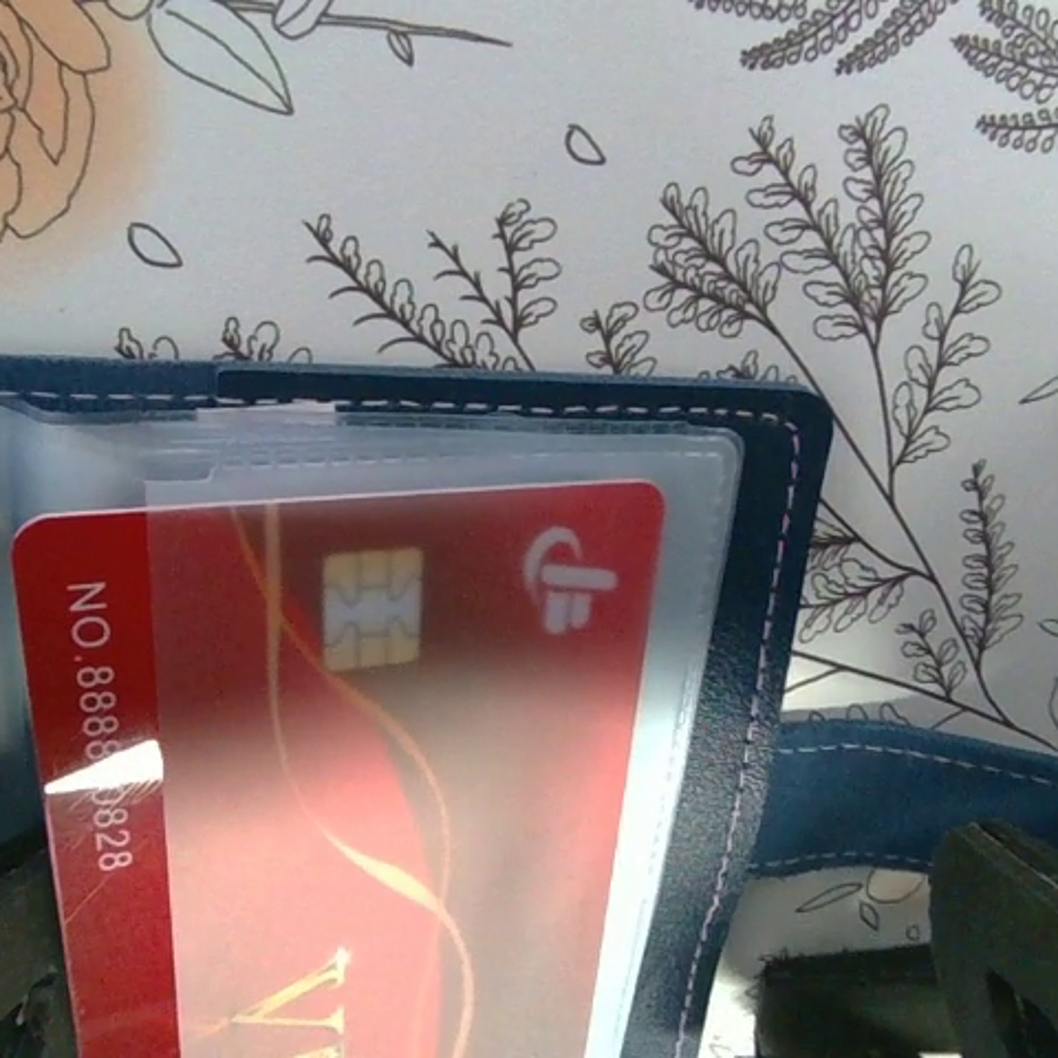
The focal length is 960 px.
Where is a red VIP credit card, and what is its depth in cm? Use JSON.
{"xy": [338, 671], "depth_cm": 8.2}
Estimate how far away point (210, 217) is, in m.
0.079
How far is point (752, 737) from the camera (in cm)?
10.6
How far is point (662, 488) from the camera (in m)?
0.090
